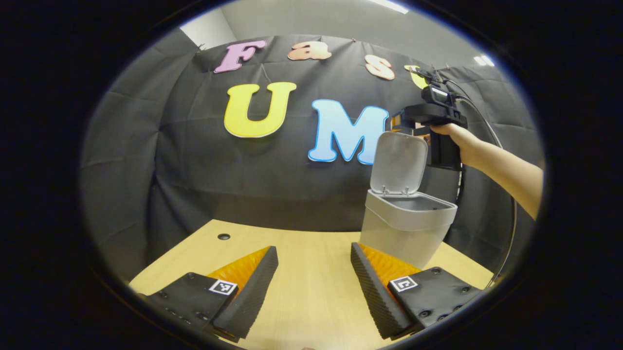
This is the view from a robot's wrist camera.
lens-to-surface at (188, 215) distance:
676 mm.
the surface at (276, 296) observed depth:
305 mm.
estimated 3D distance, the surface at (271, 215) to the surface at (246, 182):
214 mm.
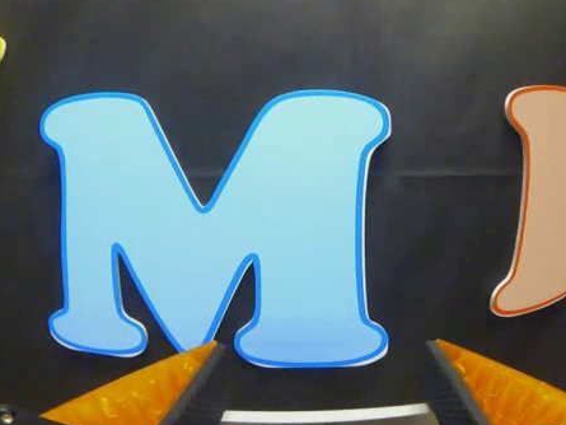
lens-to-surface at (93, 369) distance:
378 mm.
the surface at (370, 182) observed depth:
359 mm.
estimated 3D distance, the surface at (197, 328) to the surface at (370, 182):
221 mm.
